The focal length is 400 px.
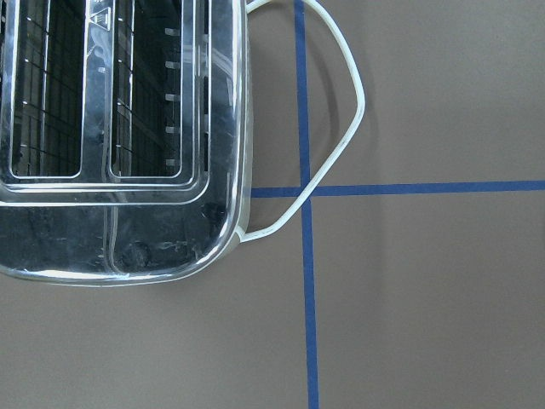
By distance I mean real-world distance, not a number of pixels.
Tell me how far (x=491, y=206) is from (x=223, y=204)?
0.31m

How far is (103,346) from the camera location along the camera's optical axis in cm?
38.8

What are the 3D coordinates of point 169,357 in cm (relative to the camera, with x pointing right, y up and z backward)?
(-10.2, -14.9, -38.8)

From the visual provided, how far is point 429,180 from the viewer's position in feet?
1.32

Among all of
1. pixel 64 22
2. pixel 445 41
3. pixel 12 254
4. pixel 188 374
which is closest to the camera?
pixel 12 254

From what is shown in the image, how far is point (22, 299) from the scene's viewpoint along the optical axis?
0.39 meters

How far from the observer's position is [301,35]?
0.41 m

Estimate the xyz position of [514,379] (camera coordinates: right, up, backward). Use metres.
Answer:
(0.240, -0.172, -0.389)

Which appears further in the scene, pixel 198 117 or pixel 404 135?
pixel 404 135

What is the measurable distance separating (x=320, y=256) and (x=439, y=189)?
13.9 centimetres

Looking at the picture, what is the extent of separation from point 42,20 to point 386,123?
1.010 feet

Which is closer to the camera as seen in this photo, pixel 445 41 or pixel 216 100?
pixel 216 100

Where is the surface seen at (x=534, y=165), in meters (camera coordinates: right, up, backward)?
(0.268, 0.041, -0.403)

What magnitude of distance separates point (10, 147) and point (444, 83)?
38.7cm

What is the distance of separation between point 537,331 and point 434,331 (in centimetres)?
10.4

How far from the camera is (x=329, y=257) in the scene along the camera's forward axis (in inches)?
15.59

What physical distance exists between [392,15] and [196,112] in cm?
29.8

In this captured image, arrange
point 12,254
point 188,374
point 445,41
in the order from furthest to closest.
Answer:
1. point 445,41
2. point 188,374
3. point 12,254

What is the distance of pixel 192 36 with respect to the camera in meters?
0.22

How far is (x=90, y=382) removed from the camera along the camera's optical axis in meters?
0.39

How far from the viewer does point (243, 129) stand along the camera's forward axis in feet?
0.74

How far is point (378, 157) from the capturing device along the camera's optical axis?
1.324 ft
